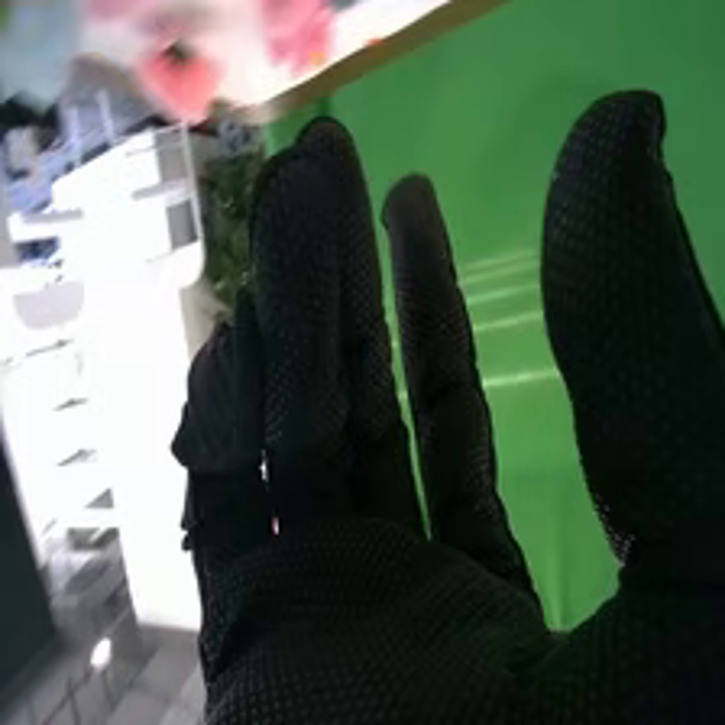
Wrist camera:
From the lens, the spot at pixel x=43, y=160 is about 164 cm away.
From the lens, the spot at pixel x=399, y=85 is about 112 cm away.
From the lens, the spot at pixel x=134, y=590 is about 283 cm away.
From the lens, the spot at pixel x=163, y=234 is about 228 cm away.
From the lens, the spot at pixel x=160, y=312 is about 240 cm away.
From the lens, the spot at pixel x=513, y=169 is about 104 cm away.
